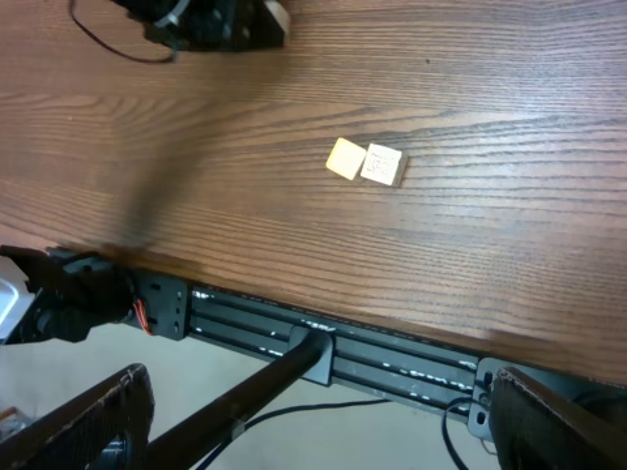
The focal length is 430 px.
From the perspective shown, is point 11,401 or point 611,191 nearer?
point 611,191

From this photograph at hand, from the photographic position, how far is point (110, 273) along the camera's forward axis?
18.70 inches

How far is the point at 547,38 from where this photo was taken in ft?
1.102

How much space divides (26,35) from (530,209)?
68.8cm

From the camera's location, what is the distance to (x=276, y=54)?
0.438 metres

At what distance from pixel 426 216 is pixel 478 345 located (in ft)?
0.402

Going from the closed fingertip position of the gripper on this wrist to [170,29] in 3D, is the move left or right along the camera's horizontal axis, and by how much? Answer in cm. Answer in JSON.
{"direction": "left", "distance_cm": 10.9}

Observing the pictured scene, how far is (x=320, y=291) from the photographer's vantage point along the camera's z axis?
0.430 m

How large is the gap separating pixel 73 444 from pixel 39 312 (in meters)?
0.374

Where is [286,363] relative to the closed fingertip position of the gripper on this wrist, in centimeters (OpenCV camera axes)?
(-2.3, 7.4, 26.2)

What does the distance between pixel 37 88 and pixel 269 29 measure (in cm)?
40.8

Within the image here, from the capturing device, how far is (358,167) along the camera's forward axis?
0.377m

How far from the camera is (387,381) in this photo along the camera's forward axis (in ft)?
1.272

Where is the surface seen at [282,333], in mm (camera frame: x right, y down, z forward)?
(-31, 100, 431)

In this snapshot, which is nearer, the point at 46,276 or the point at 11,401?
the point at 46,276

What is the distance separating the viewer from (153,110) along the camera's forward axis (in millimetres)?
509

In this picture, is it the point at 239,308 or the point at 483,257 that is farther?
the point at 239,308

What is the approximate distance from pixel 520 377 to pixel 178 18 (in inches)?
12.70

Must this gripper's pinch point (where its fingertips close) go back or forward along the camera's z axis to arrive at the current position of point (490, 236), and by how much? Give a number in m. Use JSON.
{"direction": "forward", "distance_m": 0.267}

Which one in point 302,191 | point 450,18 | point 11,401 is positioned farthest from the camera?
point 11,401

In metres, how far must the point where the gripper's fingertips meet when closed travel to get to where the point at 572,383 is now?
0.286

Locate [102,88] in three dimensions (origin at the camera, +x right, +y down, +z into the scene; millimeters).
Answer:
(-270, -188, 541)

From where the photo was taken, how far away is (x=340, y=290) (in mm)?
421

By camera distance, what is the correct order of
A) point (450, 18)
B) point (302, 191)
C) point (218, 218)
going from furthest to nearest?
point (218, 218) > point (302, 191) > point (450, 18)

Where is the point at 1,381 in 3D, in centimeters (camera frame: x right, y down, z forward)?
(-160.9, 76.0, 219.3)

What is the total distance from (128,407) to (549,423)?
78mm

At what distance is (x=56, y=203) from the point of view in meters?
0.589
